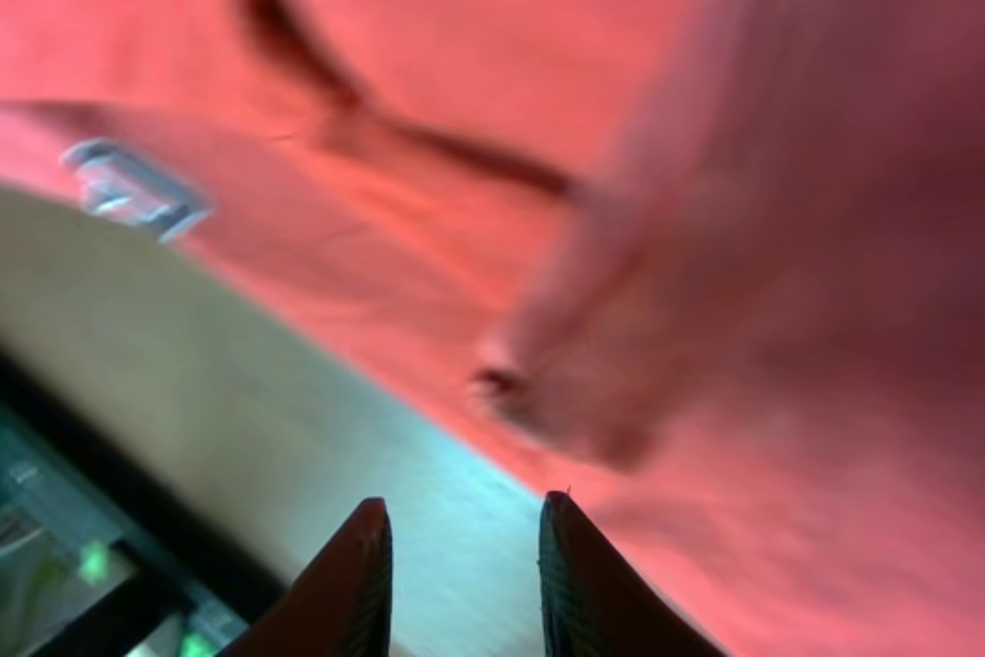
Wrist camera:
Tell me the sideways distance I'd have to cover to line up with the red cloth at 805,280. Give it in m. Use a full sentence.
Taken left-right from the claw, the red cloth at 805,280 is located 0.064 m to the right.
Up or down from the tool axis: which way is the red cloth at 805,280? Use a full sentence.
In the gripper's frame, the vertical direction toward the red cloth at 805,280 is up.
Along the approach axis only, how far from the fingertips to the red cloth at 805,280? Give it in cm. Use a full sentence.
The forward distance from the fingertips along the gripper's pointing direction to the red cloth at 805,280 is 3.2 cm.
